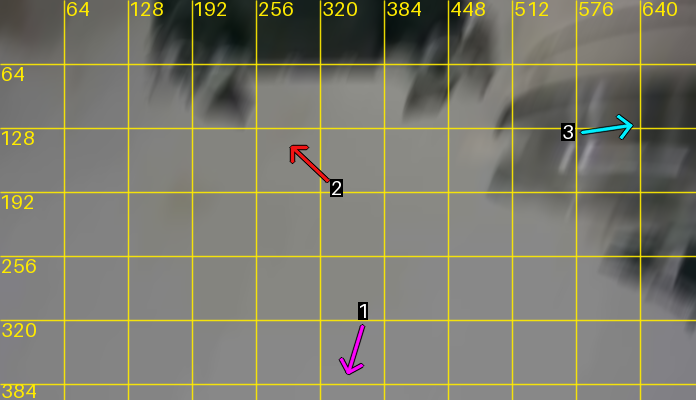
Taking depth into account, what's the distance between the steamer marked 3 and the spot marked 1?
Around 54.9 cm
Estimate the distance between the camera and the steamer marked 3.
Around 30.0 cm
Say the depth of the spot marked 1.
Around 66.1 cm
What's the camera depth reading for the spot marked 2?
Around 67.9 cm
